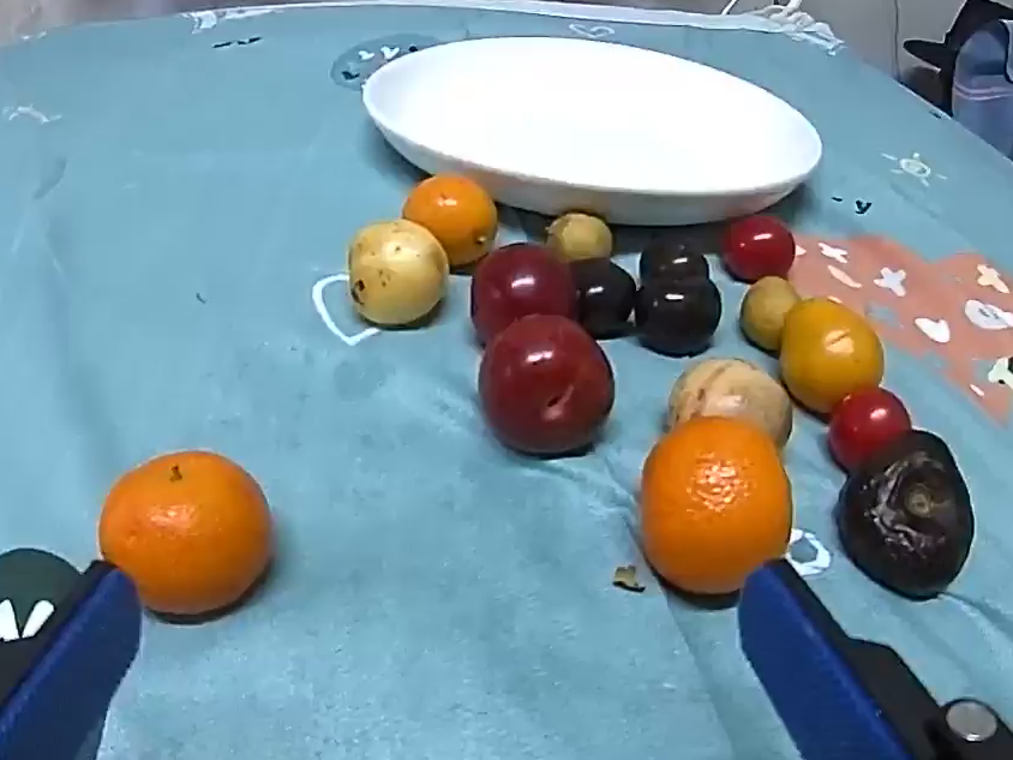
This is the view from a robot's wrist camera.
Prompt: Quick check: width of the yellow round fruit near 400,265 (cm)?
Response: 3.6 centimetres

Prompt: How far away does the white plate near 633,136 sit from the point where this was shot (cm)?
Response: 41.6 centimetres

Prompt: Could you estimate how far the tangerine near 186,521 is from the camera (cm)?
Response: 16.3 centimetres

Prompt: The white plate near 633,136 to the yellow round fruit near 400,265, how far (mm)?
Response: 227 millimetres

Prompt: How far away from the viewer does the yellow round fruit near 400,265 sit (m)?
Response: 0.259 metres

